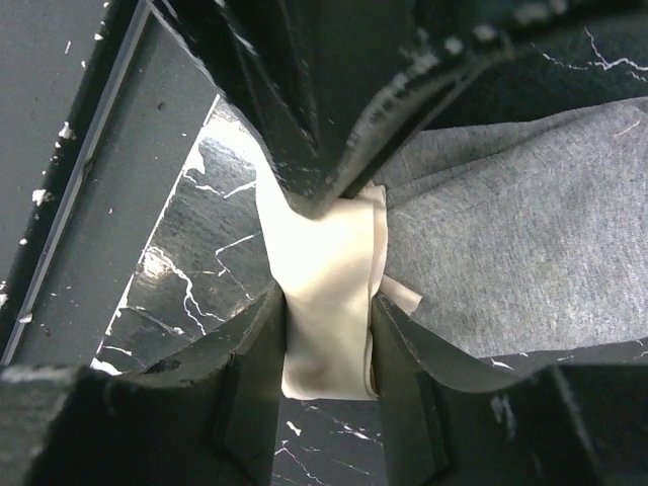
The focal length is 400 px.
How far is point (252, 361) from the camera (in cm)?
9.0
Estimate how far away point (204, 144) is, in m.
0.14
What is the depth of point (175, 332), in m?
0.16
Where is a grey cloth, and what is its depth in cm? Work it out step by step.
Location: (518, 220)
Edge pixels: (508, 124), (538, 349)
Span in pixels = √((538 - 508)² + (349 - 124)²) = 227 px
Physical span ≈ 8.2 cm
Depth = focal length · physical span / span in pixels = 400 · 8.2 / 227 = 14.4 cm
